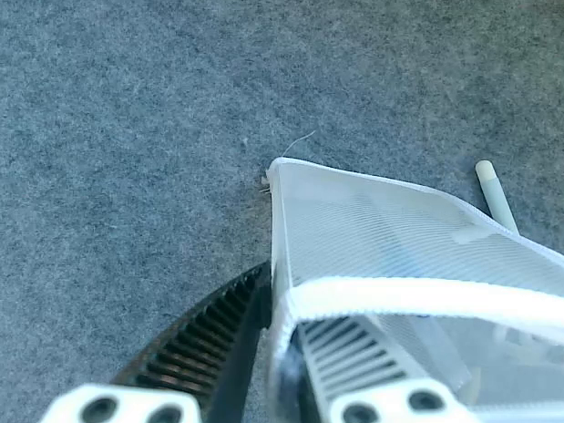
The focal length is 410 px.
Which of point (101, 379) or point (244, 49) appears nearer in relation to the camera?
point (101, 379)

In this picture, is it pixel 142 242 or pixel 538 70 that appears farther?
pixel 538 70

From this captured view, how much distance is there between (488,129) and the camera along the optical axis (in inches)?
11.86

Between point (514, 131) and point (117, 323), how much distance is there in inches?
12.23

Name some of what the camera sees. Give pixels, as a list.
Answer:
- translucent white mesh pouch (385, 232)

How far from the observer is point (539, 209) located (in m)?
0.294

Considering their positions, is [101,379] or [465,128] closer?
[101,379]

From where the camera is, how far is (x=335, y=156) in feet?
0.969

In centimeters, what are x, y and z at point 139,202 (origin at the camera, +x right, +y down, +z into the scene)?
(-9.9, -0.6, 28.8)

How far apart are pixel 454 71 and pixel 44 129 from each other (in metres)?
0.301

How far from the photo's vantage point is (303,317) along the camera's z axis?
0.333 ft

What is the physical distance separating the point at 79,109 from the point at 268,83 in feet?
0.448

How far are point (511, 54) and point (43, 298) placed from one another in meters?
0.378

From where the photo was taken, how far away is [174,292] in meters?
0.280

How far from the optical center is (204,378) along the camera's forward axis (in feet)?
0.285

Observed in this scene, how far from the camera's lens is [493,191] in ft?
0.963

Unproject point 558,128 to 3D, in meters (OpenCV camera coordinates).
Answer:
(0.203, -0.060, 0.302)

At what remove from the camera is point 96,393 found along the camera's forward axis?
0.242 ft
